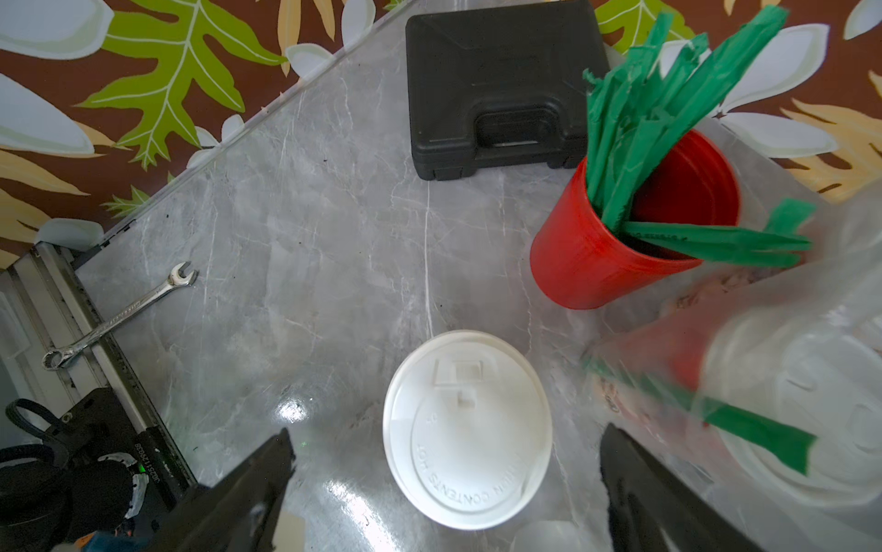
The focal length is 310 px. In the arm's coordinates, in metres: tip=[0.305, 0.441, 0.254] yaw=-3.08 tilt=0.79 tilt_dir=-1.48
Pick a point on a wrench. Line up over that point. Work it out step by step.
Wrench: pixel (179, 280)
Spot straight below the gripper: (443, 427)
Error right in the picture ~ -0.315 m
Error up in the picture ~ 0.127 m
Picture right, in the arm's axes = (cos(yaw), sin(yaw)) = (cos(-3.08), sin(-3.08)) = (-0.998, -0.062)
Picture up, in the arm's axes = (-sin(yaw), cos(yaw)) = (0.062, -0.998)
Move = error right * picture right + error up * picture up = -0.315 * (-0.998, -0.062) + 0.127 * (0.062, -0.998) = (0.322, -0.107) m
Target = tip + move = (0.305, 0.441) + (0.322, -0.107) = (0.627, 0.334) m
Distance to move = sqrt(0.322**2 + (-0.107)**2) = 0.339 m
Lined up to begin with (within 0.02 m)? 0.339 >= 0.02, so no
